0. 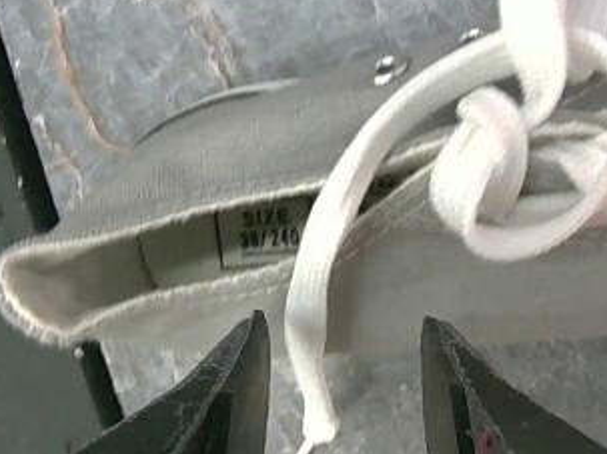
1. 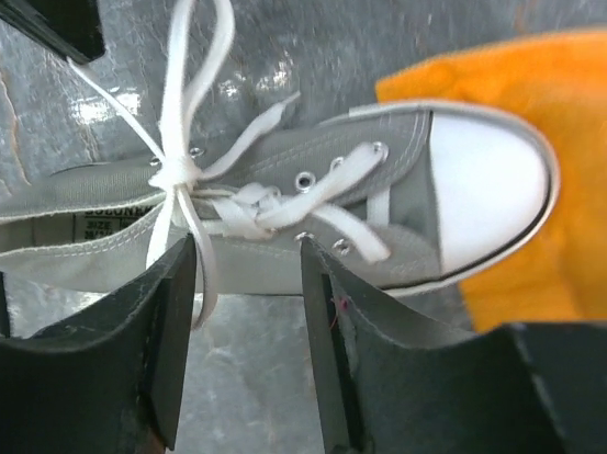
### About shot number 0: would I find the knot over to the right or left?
Right.

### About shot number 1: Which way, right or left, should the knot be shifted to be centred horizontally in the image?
Right.

